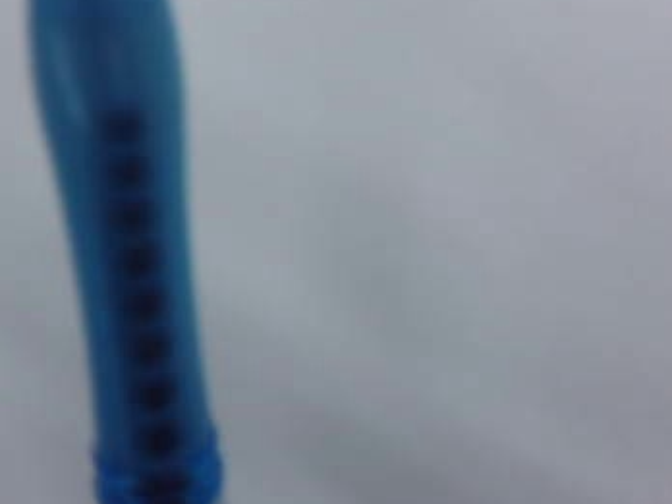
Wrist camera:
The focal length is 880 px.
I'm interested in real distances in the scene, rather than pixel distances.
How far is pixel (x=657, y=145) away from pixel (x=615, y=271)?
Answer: Roughly 2.2 centimetres
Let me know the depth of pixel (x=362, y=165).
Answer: Roughly 15.1 centimetres
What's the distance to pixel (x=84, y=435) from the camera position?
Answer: Roughly 16.8 centimetres
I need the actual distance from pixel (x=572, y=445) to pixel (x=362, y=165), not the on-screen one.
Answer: Roughly 6.3 centimetres
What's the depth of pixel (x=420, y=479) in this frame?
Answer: Roughly 16.5 centimetres
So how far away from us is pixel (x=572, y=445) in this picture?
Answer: Roughly 16.2 centimetres
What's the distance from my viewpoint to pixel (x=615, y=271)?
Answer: Roughly 15.4 centimetres
